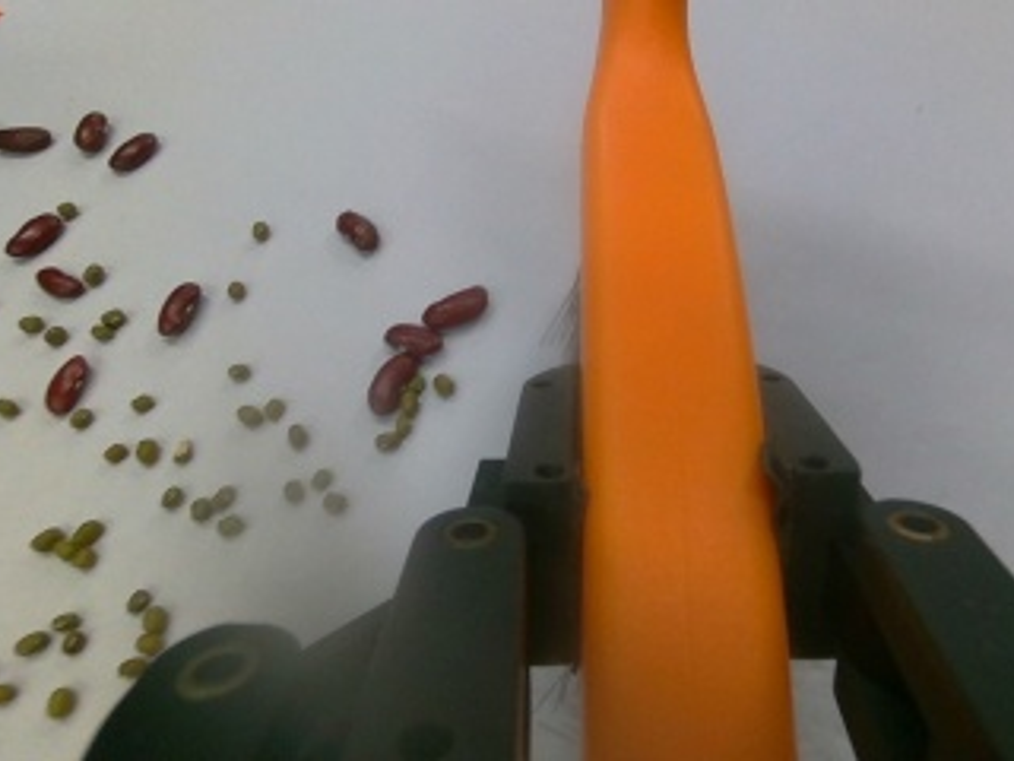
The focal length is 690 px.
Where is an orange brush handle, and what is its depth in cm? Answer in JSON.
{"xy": [686, 613], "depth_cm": 7.3}
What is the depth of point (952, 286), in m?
0.174
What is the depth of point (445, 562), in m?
0.068
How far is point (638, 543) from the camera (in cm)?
7.7
